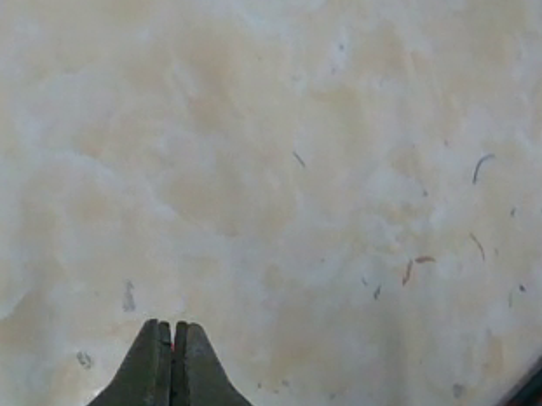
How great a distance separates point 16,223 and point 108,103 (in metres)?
0.054

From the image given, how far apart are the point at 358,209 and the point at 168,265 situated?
9.1 centimetres

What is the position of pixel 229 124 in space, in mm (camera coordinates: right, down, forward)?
(-16, -29, 279)

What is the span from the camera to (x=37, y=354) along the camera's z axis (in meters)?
0.220

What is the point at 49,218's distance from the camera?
0.231 metres

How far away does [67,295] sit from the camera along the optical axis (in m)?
0.230

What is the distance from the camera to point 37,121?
236 mm

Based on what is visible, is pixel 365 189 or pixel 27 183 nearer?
pixel 27 183

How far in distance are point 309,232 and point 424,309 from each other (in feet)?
0.213

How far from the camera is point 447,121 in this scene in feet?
1.150

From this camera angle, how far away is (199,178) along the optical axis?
0.267 meters

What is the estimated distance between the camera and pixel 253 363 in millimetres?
265

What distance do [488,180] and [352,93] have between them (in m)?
0.084

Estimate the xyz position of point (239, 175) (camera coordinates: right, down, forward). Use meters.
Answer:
(-0.012, -0.010, 0.278)

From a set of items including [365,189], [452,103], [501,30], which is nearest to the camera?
[365,189]

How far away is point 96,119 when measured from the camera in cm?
24.8

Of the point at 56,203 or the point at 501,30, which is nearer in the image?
the point at 56,203

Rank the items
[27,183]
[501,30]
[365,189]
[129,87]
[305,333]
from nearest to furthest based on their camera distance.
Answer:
[27,183], [129,87], [305,333], [365,189], [501,30]

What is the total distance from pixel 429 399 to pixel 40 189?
0.179 m

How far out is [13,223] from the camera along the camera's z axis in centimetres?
22.4

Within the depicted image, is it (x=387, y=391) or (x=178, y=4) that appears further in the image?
(x=387, y=391)

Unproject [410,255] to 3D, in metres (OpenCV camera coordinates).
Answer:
(0.056, 0.022, 0.320)

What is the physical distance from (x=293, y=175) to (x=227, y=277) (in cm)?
5.1
